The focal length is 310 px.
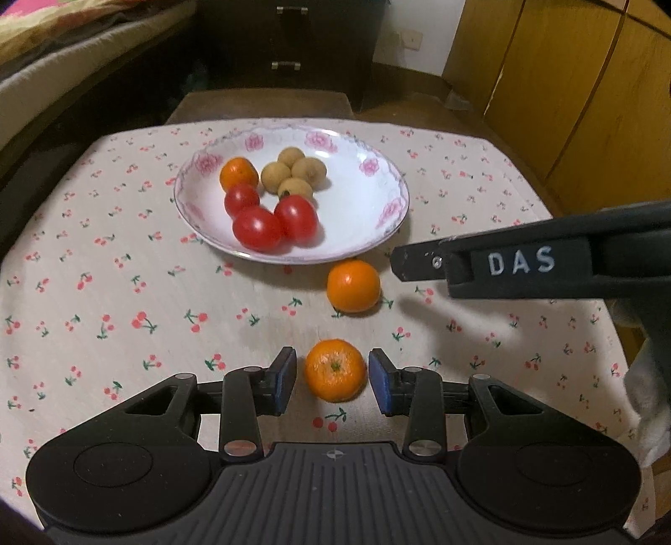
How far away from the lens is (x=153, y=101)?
506mm

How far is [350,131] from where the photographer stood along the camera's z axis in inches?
13.93

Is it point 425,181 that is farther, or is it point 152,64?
point 152,64

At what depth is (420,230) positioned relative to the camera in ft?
0.877

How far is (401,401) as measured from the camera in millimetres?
102

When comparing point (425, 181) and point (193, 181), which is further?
point (425, 181)

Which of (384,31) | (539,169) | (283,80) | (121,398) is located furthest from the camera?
(384,31)

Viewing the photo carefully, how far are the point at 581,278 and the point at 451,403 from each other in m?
0.058

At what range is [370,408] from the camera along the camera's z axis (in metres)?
0.172

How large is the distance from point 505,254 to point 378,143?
319 mm

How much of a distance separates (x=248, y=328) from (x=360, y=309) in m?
0.072

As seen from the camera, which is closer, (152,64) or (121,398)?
(121,398)

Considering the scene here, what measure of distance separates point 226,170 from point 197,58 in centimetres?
83.2

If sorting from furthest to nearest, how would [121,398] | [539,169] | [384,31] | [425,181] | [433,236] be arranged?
[384,31] > [539,169] > [425,181] > [433,236] > [121,398]

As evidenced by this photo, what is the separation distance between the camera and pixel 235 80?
0.833m

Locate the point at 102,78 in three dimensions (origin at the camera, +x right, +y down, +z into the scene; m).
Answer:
(-0.355, -0.314, 0.301)

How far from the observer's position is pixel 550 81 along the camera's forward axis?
613 mm

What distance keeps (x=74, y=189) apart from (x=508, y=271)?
37.6cm

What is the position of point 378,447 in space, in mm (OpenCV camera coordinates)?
(10, 36, 62)

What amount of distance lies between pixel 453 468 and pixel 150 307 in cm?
19.7

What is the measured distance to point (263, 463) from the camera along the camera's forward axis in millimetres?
56

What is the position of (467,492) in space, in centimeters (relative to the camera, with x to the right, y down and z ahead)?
(2.5, 3.9, 4.5)

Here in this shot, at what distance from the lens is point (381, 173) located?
0.268m
